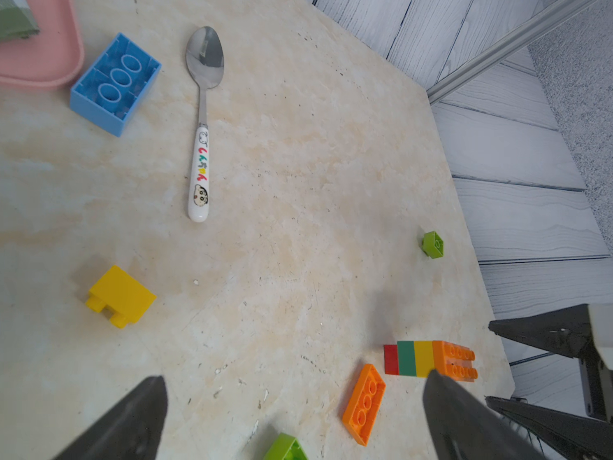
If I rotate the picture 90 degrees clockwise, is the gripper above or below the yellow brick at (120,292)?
below
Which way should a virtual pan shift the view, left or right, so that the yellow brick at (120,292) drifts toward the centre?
left
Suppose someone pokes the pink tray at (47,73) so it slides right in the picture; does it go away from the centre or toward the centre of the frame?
toward the centre
